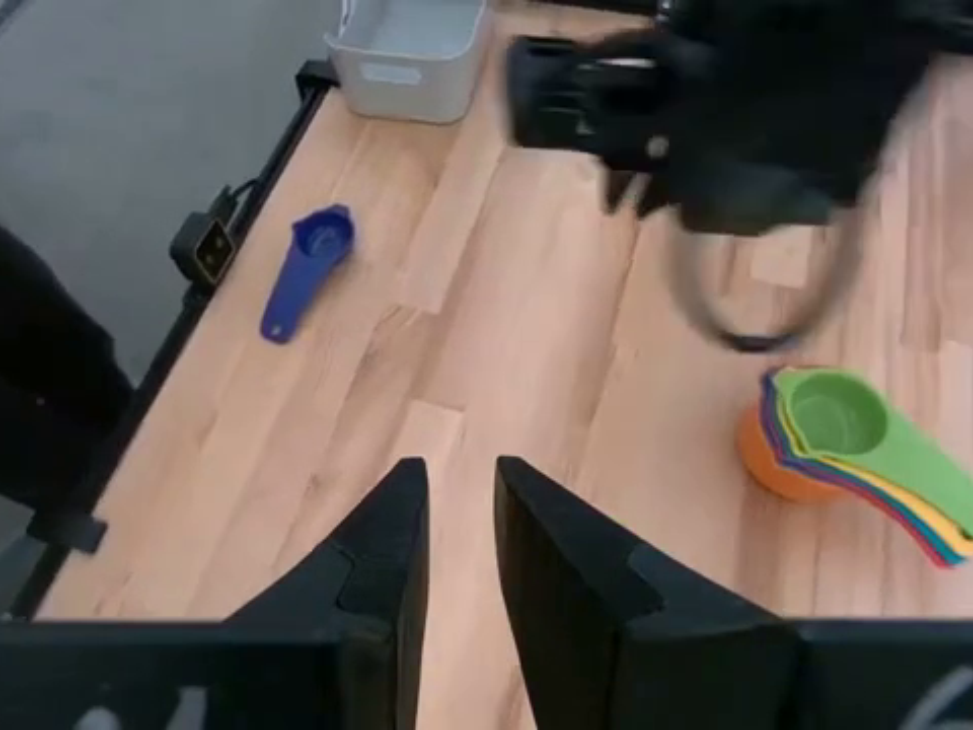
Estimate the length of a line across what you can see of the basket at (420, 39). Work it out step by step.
True span ≈ 14.0 cm
Opposite edges: (333, 61), (483, 61)
Span in the image = 483 - 333 = 150 px
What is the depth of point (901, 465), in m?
0.384
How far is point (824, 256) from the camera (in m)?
0.534
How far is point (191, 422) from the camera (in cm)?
52.4
